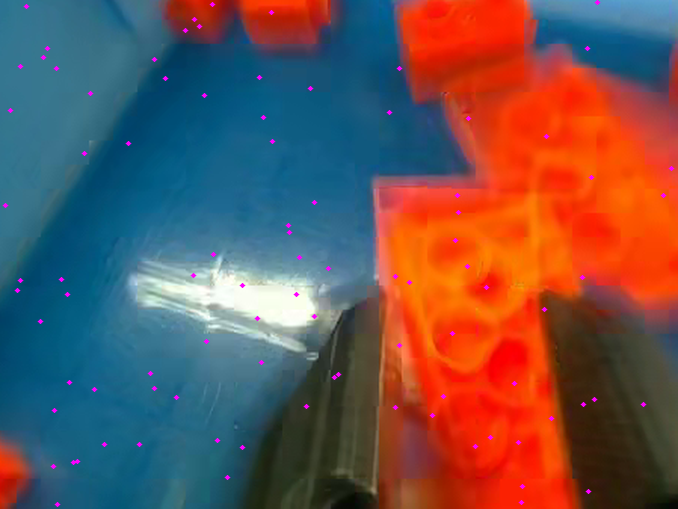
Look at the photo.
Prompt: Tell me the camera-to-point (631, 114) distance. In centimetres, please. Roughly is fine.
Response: 15

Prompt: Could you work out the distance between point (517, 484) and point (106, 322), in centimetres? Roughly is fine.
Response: 11

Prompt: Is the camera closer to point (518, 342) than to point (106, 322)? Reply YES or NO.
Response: YES

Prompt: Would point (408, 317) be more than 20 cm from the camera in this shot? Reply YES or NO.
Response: NO

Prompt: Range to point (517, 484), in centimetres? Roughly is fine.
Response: 10

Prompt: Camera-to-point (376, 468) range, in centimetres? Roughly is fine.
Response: 6

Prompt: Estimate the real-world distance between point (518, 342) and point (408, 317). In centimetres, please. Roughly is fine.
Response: 2

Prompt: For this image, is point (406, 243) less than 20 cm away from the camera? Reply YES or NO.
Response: YES

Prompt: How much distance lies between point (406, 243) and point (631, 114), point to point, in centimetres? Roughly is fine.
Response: 8

